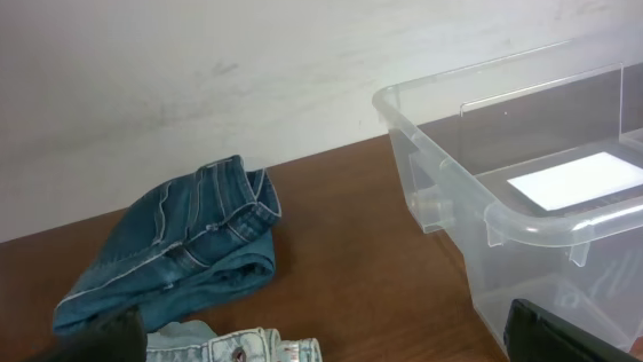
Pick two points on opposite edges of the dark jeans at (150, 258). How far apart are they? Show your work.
Real size ≈ 21.9 cm
Edges: (72, 289), (280, 209)
Apparent size = √((280 - 72)² + (289 - 209)²) = 223 px
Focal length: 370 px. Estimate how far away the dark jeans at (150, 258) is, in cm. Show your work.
Distance = focal length · real size / apparent size = 370 · 21.9 / 223 = 36.3 cm
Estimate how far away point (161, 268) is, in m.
0.353
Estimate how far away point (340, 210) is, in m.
0.465
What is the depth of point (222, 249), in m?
0.362
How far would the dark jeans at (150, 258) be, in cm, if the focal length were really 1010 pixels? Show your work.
Distance = focal length · real size / apparent size = 1010 · 21.9 / 223 = 99.2 cm
